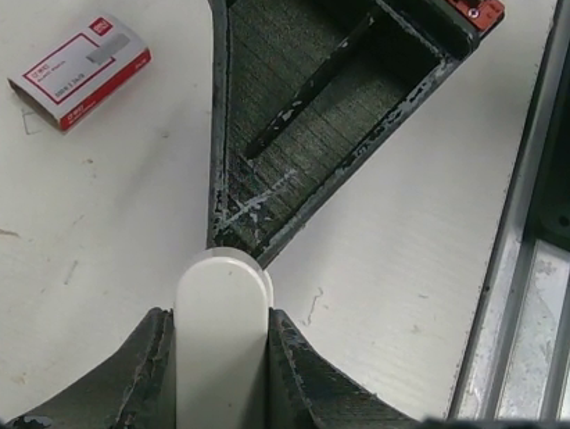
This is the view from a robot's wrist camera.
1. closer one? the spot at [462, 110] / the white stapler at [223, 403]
The white stapler at [223, 403].
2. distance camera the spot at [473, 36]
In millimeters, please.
134 millimeters.
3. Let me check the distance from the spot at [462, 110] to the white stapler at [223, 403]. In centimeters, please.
26.7 centimeters.
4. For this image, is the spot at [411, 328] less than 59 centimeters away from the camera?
Yes.
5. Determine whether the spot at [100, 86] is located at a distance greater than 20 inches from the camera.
No.
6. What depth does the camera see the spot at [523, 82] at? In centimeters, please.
35.7 centimeters.
